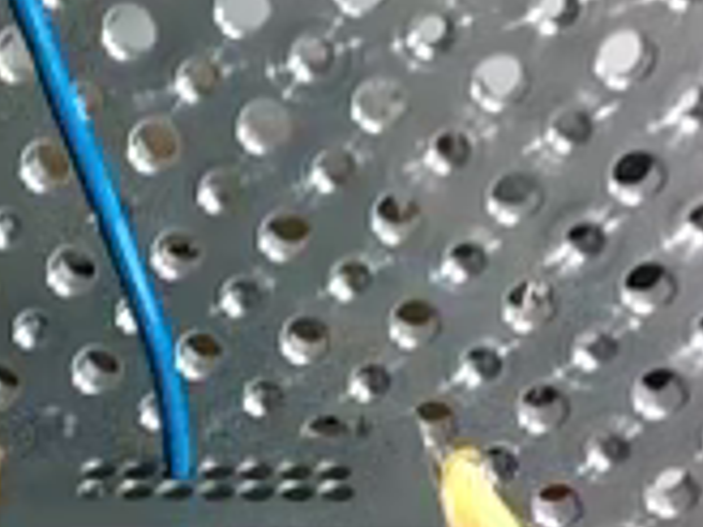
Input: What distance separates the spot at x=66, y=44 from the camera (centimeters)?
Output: 22.1 cm.
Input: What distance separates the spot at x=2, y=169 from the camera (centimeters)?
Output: 22.7 cm.
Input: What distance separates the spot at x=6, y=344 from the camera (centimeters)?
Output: 23.7 cm.
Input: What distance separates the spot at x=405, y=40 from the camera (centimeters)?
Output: 22.1 cm.
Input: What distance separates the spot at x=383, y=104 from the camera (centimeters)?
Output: 22.4 cm.
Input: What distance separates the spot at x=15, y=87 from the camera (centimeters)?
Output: 22.3 cm.
